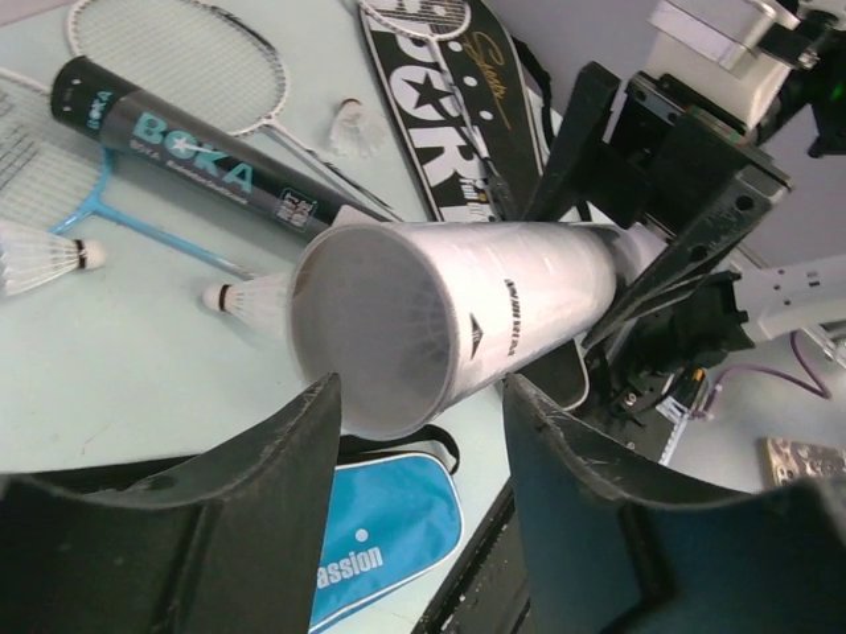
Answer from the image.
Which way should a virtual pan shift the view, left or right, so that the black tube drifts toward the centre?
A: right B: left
B
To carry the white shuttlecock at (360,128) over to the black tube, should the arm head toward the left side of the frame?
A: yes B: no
A
